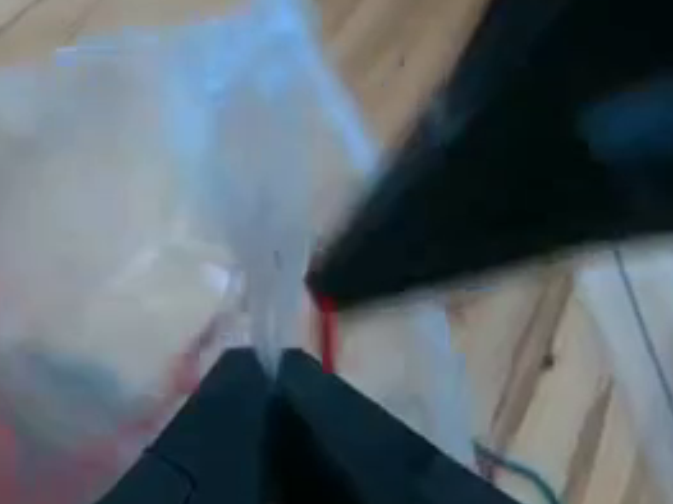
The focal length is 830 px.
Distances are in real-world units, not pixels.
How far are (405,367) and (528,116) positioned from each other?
25.2 cm

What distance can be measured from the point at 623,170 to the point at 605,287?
0.324 metres

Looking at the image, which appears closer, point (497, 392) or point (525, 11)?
point (525, 11)

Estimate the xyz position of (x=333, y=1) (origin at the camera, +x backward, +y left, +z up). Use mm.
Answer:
(-478, 3, 142)

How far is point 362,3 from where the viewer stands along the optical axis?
1.594 feet

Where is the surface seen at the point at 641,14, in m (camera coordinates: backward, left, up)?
(-0.119, -0.039, 0.031)

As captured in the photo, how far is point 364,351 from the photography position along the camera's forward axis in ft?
1.195

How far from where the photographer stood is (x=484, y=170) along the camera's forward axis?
5.28 inches

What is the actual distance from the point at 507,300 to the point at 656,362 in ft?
0.247

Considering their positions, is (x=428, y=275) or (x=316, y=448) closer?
(x=316, y=448)

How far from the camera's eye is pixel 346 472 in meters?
0.072

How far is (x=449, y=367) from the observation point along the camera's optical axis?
380 millimetres

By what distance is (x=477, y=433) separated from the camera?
0.368 meters

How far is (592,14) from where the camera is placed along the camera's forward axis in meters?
0.119

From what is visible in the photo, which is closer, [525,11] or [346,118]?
[525,11]

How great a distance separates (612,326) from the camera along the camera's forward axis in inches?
16.90

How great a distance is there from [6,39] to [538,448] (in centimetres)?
30.4

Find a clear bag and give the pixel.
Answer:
(108, 165)
